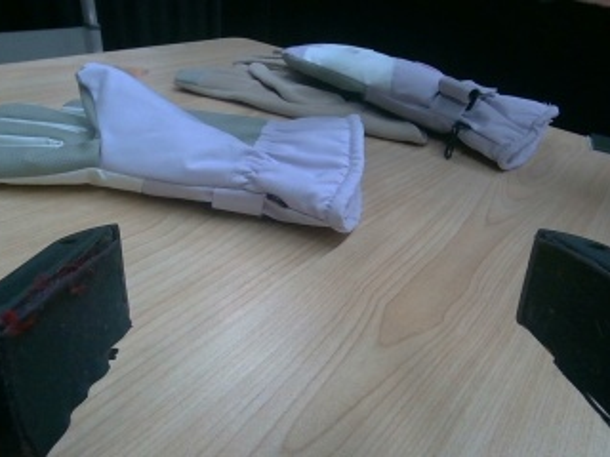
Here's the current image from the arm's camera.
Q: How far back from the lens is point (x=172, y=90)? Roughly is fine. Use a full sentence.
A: Point (x=172, y=90) has a depth from the camera of 40 centimetres.
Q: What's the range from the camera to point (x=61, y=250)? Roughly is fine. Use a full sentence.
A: From the viewpoint of this photo, point (x=61, y=250) is 7 centimetres away.
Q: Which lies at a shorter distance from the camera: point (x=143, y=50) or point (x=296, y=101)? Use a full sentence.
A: Of point (x=143, y=50) and point (x=296, y=101), the shallower in depth is point (x=296, y=101).
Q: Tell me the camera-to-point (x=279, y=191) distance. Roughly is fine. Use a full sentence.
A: In camera coordinates, point (x=279, y=191) has a depth of 21 centimetres.
